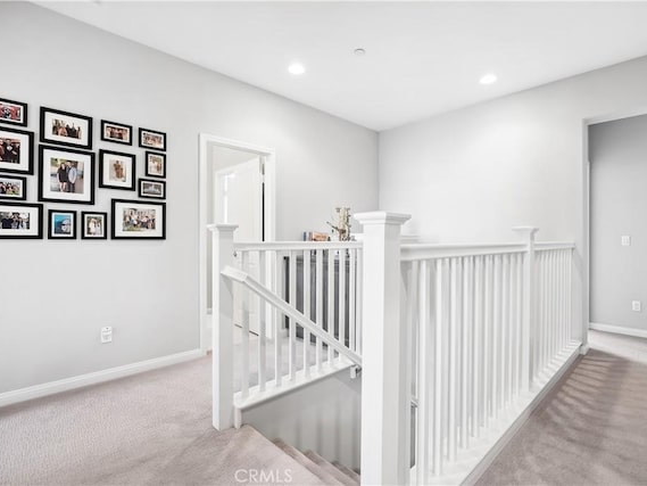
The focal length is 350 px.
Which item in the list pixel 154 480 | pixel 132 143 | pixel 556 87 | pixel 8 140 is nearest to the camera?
pixel 154 480

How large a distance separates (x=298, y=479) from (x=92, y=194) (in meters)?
2.36

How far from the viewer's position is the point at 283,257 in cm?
365

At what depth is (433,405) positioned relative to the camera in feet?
4.54

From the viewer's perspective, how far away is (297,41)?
2739 mm

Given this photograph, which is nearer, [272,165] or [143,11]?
[143,11]

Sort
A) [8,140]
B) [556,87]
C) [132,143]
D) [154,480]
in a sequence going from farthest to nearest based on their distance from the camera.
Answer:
[556,87], [132,143], [8,140], [154,480]

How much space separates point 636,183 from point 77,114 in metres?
5.21

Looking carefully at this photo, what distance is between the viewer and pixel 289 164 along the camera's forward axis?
12.6 ft

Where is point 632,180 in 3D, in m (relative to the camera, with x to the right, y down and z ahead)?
(3.35, -0.68, 3.60)

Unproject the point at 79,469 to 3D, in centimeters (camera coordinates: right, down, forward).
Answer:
(-110, 102, 162)

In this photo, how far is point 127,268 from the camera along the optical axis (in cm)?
277

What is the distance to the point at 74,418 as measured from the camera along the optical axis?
82.4 inches

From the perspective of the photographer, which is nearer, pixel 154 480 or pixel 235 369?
pixel 154 480

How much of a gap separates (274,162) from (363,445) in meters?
3.03

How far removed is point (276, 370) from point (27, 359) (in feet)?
5.44

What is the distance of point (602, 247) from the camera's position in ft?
12.6

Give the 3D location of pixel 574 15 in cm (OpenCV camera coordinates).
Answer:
(174, -157, 232)

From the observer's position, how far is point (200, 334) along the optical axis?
3163 millimetres

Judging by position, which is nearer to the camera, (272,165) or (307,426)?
(307,426)

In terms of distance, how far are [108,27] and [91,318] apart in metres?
2.13

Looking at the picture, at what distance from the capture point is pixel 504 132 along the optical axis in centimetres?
367

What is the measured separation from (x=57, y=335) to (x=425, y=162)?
405cm
